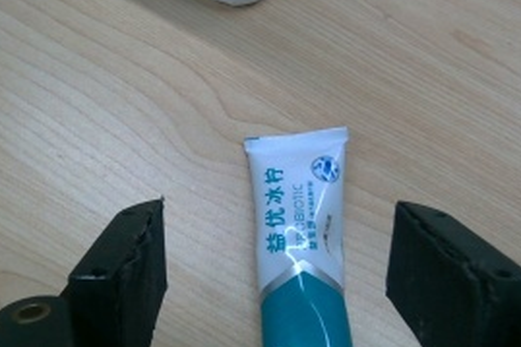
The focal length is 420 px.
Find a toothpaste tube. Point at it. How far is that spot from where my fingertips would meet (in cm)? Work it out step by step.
Where the fingertips would meet: at (274, 227), depth ~ 11.2 cm
Toothpaste tube: at (297, 159), depth ~ 18.0 cm
Ahead = object depth - fingertip depth = 18.0 - 11.2 = 6.8 cm
Right of the fingertips ~ 1.5 cm
Down from the fingertips ~ -2.5 cm
Distance = sqrt(ahead**2 + right**2 + down**2) = sqrt(6.8**2 + 1.5**2 + (-2.5)**2) = 7.4 cm
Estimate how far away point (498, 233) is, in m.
0.187
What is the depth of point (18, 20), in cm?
21.8
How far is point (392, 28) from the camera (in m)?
0.220
